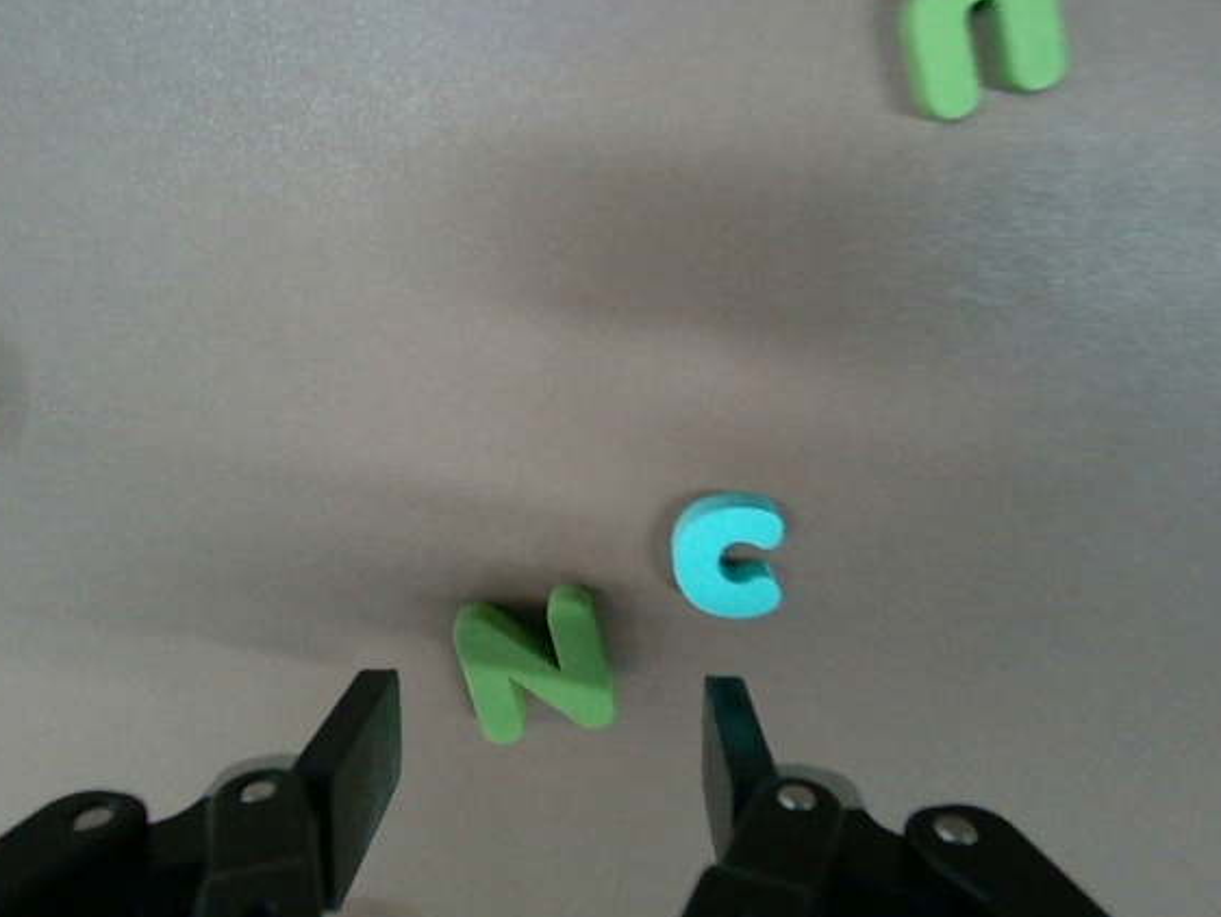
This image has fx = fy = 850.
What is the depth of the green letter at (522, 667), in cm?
18.3
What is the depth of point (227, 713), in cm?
19.2
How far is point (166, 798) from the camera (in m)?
0.199
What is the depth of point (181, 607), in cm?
18.4
